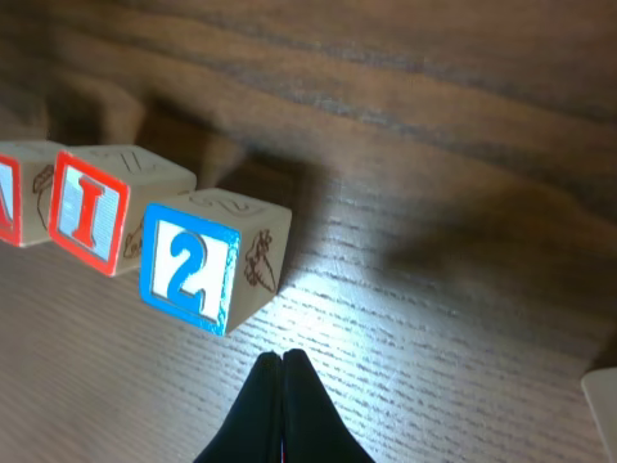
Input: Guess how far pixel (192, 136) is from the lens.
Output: 13 cm
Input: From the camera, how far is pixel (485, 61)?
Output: 10 cm
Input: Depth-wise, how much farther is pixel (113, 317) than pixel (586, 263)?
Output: 7 cm
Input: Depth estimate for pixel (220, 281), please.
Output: 10 cm
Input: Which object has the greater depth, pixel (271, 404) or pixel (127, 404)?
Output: pixel (127, 404)
